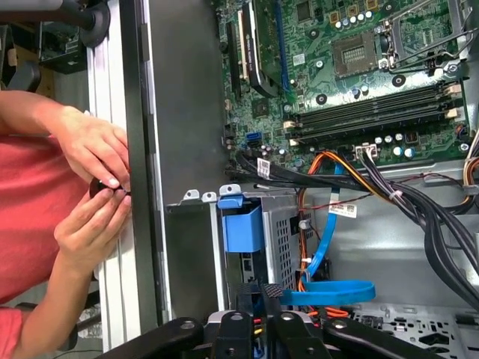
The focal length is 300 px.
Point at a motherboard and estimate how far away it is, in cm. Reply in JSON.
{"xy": [343, 76], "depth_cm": 31.3}
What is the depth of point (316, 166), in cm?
28.7
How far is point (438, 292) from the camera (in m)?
0.285
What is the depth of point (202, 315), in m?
0.285
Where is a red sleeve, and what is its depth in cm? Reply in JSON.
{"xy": [12, 321], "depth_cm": 53.9}
